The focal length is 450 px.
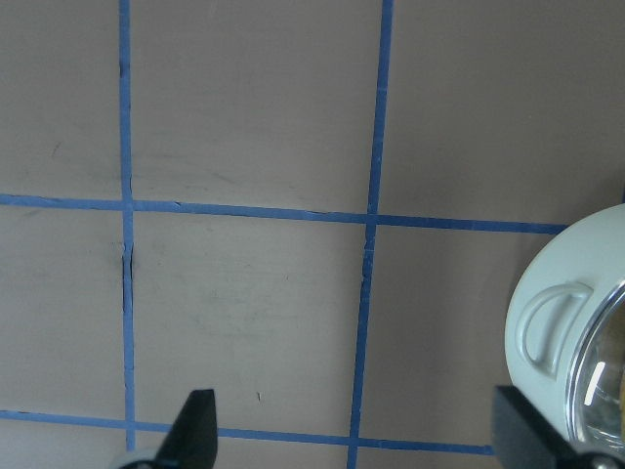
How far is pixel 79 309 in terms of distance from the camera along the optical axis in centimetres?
46.5

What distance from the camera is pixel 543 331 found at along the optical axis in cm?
35.4

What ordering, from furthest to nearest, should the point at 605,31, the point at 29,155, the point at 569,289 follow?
the point at 29,155, the point at 605,31, the point at 569,289

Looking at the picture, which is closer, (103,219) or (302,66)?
(302,66)

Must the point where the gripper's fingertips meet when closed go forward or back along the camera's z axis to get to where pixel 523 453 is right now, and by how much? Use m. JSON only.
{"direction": "back", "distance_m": 0.038}

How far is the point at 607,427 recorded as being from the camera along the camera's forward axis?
1.183 feet

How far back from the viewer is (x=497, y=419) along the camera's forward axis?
14.1 cm

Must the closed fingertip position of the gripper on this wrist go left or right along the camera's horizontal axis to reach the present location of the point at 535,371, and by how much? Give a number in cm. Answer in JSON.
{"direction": "right", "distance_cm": 16.1}

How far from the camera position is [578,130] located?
1.371ft

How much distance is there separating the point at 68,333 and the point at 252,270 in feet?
0.68

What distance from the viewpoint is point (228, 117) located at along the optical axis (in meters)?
0.43

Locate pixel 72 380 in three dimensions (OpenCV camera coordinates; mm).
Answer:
(-259, 156, 479)

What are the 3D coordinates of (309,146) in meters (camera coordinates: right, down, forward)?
(-0.007, -0.083, 0.429)

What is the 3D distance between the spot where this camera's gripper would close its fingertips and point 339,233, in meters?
0.29

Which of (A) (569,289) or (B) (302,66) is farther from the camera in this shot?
(B) (302,66)

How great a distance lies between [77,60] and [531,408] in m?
0.46

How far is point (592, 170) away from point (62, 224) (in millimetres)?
516

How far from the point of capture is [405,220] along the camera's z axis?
0.44 meters

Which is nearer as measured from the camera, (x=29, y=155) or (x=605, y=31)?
(x=605, y=31)

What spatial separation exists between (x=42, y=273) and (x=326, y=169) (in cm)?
30.8

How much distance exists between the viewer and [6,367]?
47.9 centimetres

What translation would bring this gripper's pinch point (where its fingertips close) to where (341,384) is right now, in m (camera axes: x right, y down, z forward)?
(0.014, 0.098, 0.307)

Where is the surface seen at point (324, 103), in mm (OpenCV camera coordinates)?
(7, -122, 422)

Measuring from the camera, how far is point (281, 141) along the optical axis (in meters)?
0.43

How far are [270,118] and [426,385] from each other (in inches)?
12.20

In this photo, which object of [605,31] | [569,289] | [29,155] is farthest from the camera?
[29,155]

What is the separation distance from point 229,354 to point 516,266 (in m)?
0.30
